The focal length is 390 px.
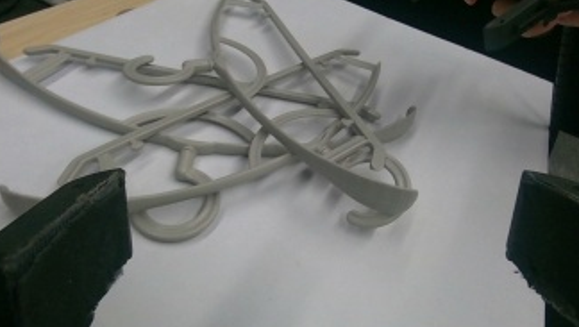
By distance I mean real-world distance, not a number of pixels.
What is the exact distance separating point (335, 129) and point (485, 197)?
0.152 metres

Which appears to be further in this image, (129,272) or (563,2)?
(563,2)

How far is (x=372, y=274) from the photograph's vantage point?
0.281m

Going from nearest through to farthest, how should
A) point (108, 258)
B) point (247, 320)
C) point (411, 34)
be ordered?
point (108, 258) < point (247, 320) < point (411, 34)

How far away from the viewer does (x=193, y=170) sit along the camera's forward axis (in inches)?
12.06

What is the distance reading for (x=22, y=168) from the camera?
0.285 m

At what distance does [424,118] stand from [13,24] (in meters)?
0.491

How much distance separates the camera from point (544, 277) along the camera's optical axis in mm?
80

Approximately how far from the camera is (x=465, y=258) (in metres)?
0.307

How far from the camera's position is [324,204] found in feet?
1.040

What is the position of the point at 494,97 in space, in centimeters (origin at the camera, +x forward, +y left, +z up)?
(48.6, -25.6, 8.3)

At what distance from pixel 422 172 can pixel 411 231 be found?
7.5 cm

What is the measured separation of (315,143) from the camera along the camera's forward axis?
0.361 metres

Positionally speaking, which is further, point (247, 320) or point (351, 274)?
point (351, 274)

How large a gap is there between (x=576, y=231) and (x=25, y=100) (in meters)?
0.392

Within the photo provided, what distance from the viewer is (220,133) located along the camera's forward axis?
1.151 feet

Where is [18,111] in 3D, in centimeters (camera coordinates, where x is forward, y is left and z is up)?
(32.4, 23.0, 4.4)

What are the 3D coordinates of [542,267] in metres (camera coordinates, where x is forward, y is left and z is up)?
(0.080, -0.052, -0.021)

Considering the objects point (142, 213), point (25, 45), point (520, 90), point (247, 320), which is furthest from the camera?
point (520, 90)

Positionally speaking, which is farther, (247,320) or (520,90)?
(520,90)

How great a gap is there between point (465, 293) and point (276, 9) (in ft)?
1.417

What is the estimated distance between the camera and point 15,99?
0.332m

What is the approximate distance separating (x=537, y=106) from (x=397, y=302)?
36.7 cm
